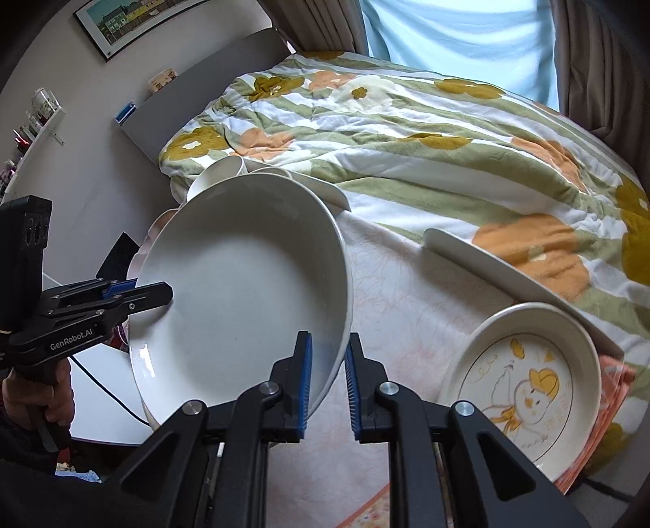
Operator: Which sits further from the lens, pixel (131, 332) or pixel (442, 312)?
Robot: pixel (442, 312)
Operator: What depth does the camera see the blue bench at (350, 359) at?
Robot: not visible
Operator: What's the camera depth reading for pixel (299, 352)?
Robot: 100 mm
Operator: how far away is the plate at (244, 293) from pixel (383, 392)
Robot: 117 mm
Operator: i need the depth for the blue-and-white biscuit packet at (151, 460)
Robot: no blue-and-white biscuit packet visible
